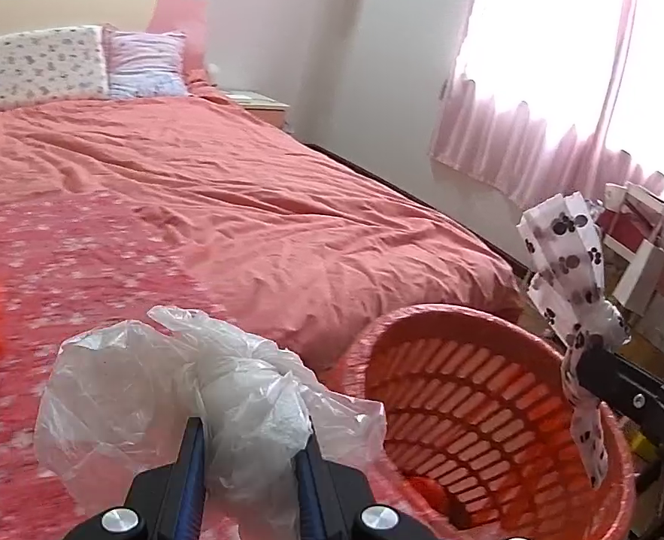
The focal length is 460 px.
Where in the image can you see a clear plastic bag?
(194, 391)

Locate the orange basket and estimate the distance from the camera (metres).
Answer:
(495, 429), 0.472 metres

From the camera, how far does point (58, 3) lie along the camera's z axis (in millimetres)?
1645

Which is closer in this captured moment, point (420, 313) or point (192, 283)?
point (192, 283)

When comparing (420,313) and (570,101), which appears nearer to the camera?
(420,313)

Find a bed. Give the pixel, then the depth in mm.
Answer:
(179, 203), 1074 mm

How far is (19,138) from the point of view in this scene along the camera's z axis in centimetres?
128.5

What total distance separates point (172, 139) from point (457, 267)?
1050 millimetres

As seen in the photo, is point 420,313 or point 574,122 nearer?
point 420,313

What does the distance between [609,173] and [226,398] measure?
2399mm

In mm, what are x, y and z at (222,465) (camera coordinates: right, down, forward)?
(-24, 44, 96)

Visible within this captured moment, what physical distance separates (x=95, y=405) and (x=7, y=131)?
1702 millimetres

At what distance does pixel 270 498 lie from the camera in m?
0.10

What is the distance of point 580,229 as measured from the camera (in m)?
0.18

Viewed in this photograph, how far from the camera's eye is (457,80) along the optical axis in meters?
2.46

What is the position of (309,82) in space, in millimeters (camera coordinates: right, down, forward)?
(-119, -1326, 3098)

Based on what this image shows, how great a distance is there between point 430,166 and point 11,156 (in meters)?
2.29

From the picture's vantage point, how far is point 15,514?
152mm

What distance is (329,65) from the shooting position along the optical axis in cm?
310.4

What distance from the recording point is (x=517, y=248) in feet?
8.12
